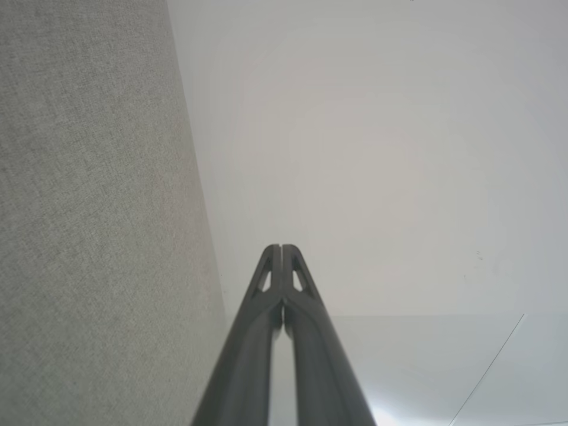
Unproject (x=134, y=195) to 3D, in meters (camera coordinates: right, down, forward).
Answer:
(-0.118, -0.014, 0.228)

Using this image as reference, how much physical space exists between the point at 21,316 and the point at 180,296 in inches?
6.69

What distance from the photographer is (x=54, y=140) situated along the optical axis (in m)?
0.158

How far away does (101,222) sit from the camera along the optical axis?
0.193 metres

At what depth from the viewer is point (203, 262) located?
38.0 centimetres

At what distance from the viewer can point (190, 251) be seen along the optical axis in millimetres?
335

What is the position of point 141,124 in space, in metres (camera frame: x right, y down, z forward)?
(-0.120, -0.074, 0.241)

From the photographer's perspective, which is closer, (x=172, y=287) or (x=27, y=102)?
(x=27, y=102)

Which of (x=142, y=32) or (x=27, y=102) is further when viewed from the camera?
(x=142, y=32)

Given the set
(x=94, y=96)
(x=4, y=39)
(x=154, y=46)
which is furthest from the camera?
(x=154, y=46)

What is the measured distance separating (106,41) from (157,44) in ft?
0.284

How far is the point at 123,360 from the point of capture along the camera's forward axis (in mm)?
213

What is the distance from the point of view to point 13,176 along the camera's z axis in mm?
136

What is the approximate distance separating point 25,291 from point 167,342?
156 mm

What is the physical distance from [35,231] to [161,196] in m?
0.127

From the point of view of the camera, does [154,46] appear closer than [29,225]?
No

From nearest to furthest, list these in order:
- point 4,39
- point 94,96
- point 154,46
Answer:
point 4,39 → point 94,96 → point 154,46

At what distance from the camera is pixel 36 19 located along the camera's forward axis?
0.144 meters

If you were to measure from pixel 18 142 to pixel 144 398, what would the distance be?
21.2cm

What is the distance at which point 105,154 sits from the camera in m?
0.197

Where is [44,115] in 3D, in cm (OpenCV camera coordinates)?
(-12.9, -5.2, 15.1)

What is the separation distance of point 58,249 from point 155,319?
0.119 metres

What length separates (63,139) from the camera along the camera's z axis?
0.163 meters
